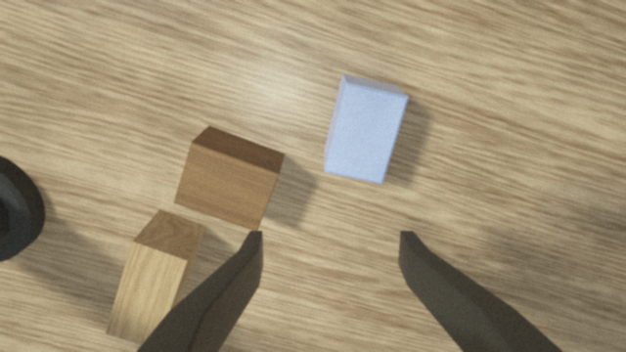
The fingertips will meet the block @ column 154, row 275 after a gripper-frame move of 11.6 centimeters to the left, 7.7 centimeters down and 10.9 centimeters forward.
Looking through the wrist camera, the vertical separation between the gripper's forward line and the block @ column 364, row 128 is 2.7 centimeters up.
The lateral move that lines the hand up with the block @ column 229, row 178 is 5.9 centimeters to the left.
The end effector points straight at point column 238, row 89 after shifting 5.7 centimeters to the left and 4.6 centimeters up.
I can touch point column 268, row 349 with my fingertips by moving 4.5 centimeters to the left, 18.7 centimeters down and 16.4 centimeters forward.
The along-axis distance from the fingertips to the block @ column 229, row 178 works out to 10.9 centimeters.
